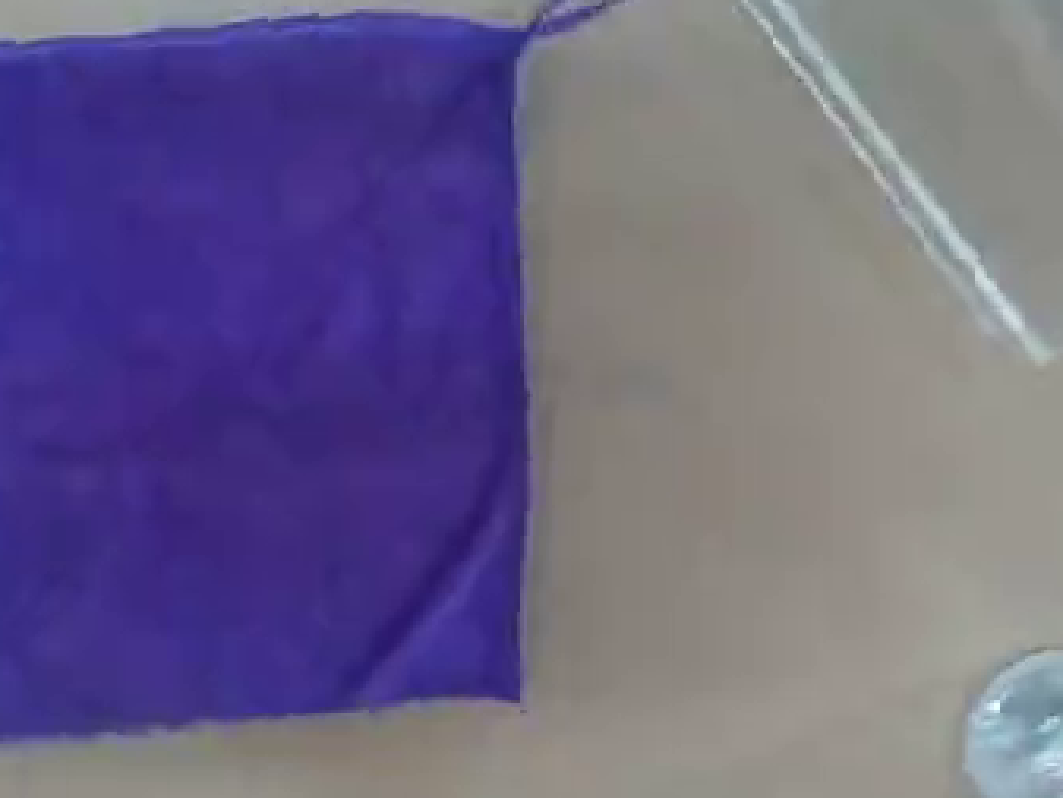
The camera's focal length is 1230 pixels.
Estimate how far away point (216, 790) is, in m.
0.55
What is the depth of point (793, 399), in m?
0.49
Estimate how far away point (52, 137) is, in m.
0.42
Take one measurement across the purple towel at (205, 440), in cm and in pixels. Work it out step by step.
Real size ~ 28.2 cm
Edge pixels: (159, 33), (237, 716)
Apparent size = sqrt((237 - 159)**2 + (716 - 33)**2) = 687 px
